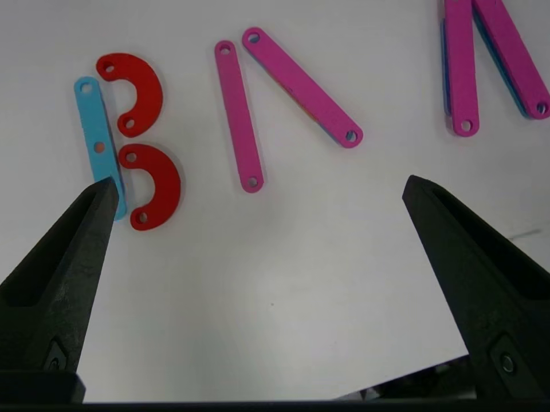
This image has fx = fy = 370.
[request] Does the spot at <158, 71> sit beyond the 0.1 metres mark from the camera?
[reply] Yes.
[request] How do the spot at <459, 94> and the spot at <62, 266> compare, which is closer to the camera?
[reply] The spot at <62, 266>, I think.
[request] Is the spot at <78, 302> nearer to the camera than the spot at <156, 315>, or the other way round?
[reply] The spot at <78, 302> is nearer.
[request] distance camera the spot at <153, 315>
A rough figure will do.
[reply] Its depth is about 0.29 metres.
